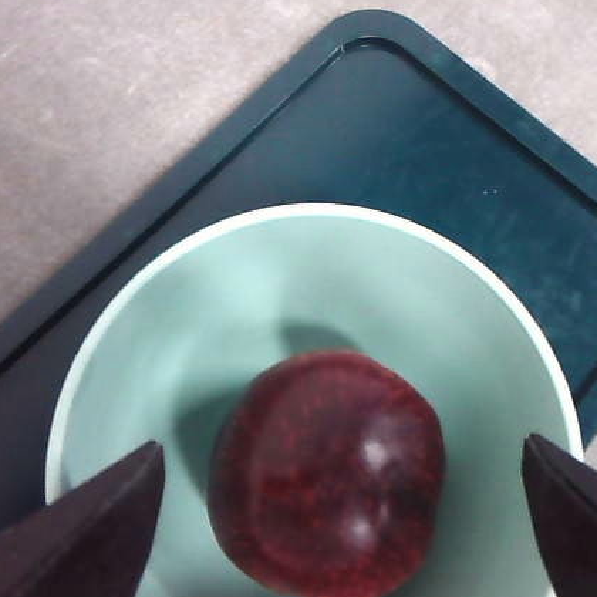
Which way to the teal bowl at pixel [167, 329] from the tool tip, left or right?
left

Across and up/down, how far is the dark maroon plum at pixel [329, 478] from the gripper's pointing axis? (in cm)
left 0.5 cm, then down 2.1 cm

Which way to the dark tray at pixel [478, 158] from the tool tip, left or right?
right

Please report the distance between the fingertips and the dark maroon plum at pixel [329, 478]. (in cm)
approximately 3.0 cm

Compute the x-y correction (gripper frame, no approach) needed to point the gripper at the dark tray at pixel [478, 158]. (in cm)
right 4.8 cm, then up 3.6 cm

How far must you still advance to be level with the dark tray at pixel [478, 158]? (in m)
approximately 0.140 m

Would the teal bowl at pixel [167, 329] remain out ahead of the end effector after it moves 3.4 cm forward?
yes

